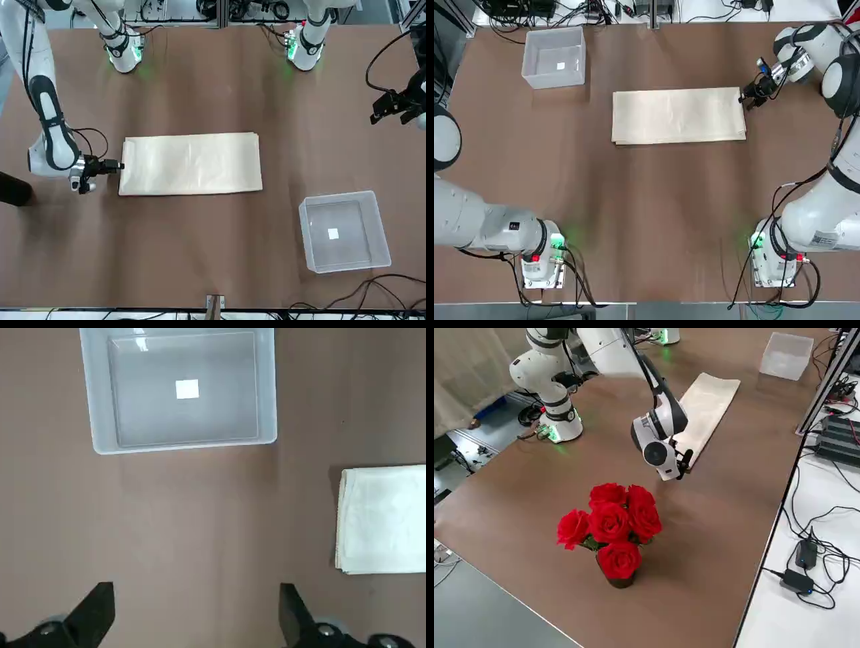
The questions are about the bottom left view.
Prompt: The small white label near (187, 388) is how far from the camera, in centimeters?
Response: 58.4

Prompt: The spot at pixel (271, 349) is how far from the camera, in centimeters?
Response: 50.4

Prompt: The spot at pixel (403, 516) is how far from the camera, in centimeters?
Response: 60.9

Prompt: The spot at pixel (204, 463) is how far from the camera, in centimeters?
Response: 60.0

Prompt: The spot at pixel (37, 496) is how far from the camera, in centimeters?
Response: 60.2

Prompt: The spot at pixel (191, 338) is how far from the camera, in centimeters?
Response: 57.1

